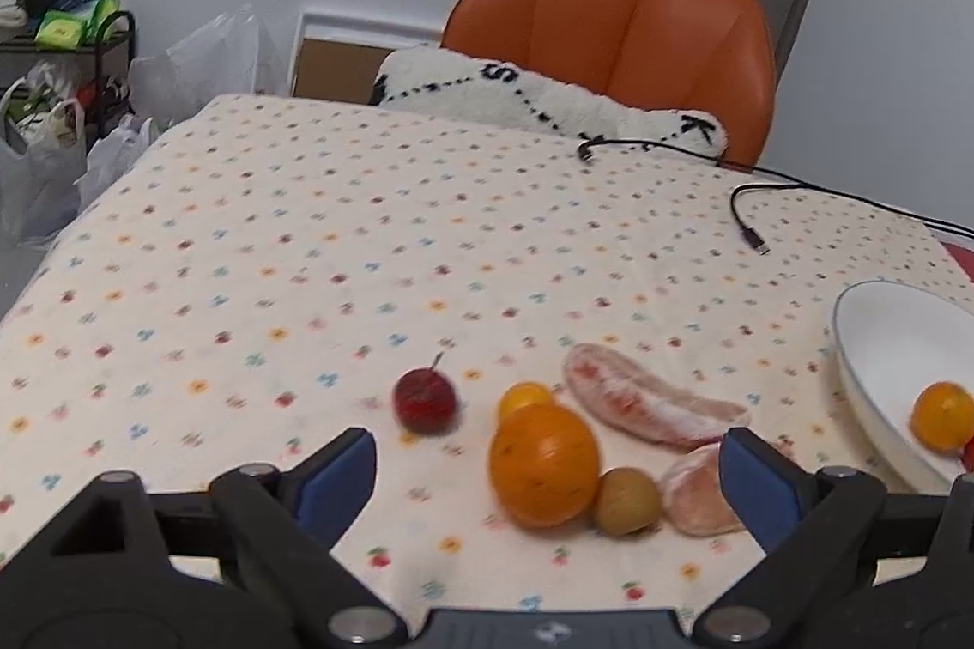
To centre the cloth seen at column 299, row 245, which direction would be counterproductive to pan, left or right?
Right
To correct an aim that landed on the brown fruit seen at column 626, row 501 when the plum was the target, which way in the image should it move, right or left?
Left
To drag the cloth seen at column 299, row 245 away from the centre of the photo, which way should it be pulled, left or right?
Left
Pushing the plate seen at column 884, row 331 leftward: does that bring it nearer the image centre?
Yes
Suppose I flip the picture like a mirror. Where does the brown fruit seen at column 626, row 501 land relative to the plum: right or left?
Left
If you kept only the pixel columns with index above width / 2, would the part of the plate seen at column 884, row 331 still be visible?
Yes
